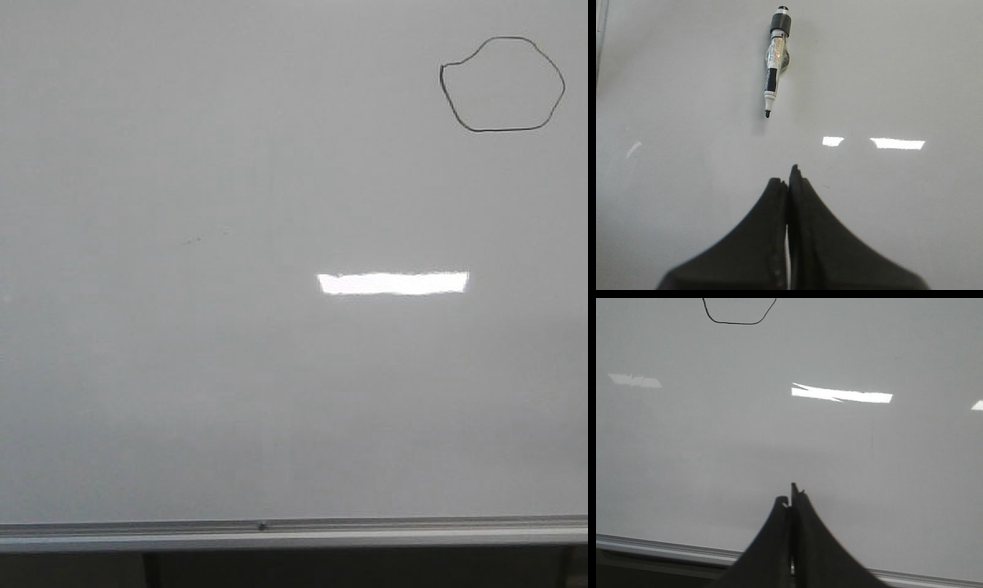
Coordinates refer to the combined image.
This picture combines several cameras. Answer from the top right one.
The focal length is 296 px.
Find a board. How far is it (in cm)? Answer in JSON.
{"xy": [886, 73], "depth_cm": 37.0}
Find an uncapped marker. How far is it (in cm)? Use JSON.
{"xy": [775, 58], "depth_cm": 35.2}
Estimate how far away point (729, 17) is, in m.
0.39
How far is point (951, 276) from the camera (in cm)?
34.5
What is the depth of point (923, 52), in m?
0.37
